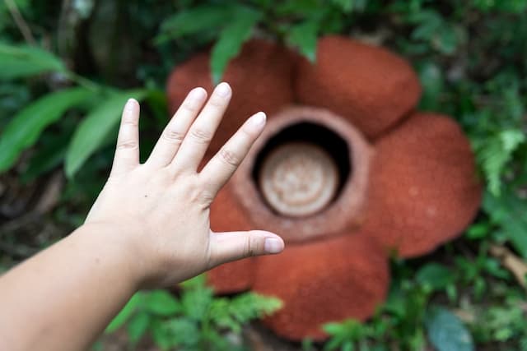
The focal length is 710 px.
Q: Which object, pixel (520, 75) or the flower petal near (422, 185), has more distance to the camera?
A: pixel (520, 75)
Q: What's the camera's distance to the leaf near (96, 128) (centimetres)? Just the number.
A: 147
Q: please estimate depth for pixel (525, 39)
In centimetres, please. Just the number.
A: 174
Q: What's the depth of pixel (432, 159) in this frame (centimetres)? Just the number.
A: 153
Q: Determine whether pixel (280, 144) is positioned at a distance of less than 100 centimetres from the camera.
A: no
